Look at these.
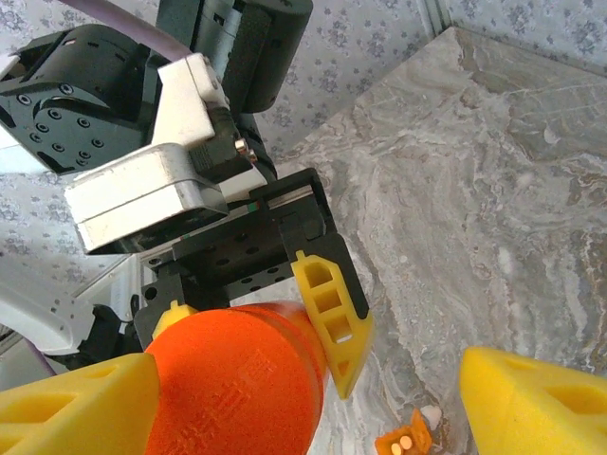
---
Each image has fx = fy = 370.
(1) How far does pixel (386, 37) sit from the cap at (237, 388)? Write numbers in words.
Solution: seven hundred seventy-nine millimetres
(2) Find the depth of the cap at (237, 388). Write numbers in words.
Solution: ninety-three millimetres
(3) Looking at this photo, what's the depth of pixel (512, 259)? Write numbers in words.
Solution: three hundred ninety-six millimetres
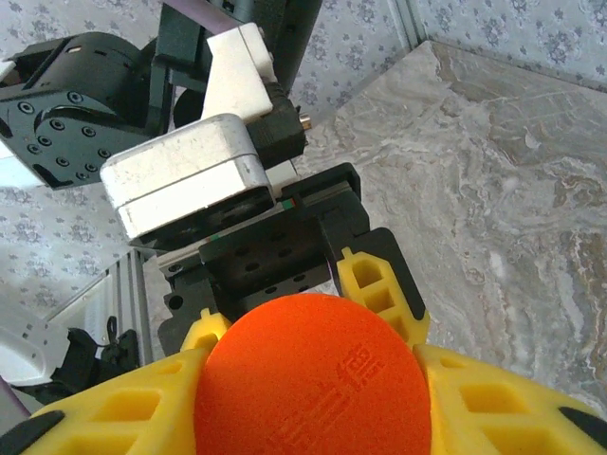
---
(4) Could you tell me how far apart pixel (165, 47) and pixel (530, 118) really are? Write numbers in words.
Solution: four hundred ninety millimetres
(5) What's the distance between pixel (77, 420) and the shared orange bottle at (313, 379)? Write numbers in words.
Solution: forty-three millimetres
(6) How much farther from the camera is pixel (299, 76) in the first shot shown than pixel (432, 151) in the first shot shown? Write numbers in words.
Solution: one hundred seventy-six millimetres
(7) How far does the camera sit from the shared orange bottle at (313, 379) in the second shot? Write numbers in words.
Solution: seventy-six millimetres
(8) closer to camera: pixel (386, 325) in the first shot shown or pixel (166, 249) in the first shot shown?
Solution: pixel (166, 249) in the first shot shown
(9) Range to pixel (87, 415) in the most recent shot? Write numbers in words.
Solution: sixty-eight millimetres
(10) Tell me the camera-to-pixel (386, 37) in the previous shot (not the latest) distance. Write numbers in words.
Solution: seven hundred twenty-six millimetres
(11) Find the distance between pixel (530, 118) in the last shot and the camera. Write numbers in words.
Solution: four hundred eighty-six millimetres
